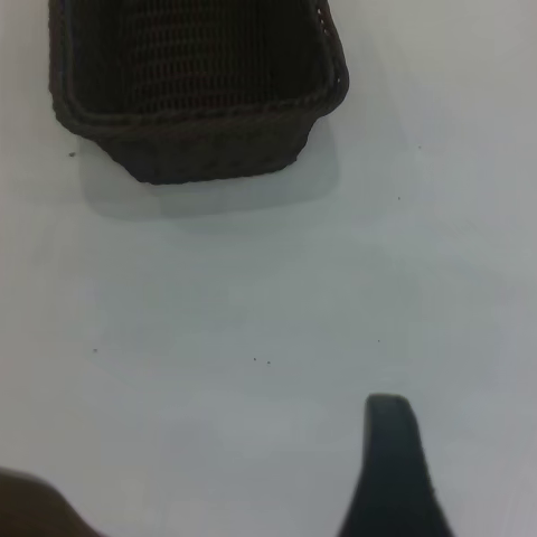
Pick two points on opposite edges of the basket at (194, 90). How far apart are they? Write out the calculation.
True size ≈ 18.5 cm
Edge pixels: (52, 92), (346, 92)
Size in pixels = 346 - 52 = 294 px
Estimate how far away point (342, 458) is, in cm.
43.2
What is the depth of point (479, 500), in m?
0.42
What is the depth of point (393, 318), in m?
0.48
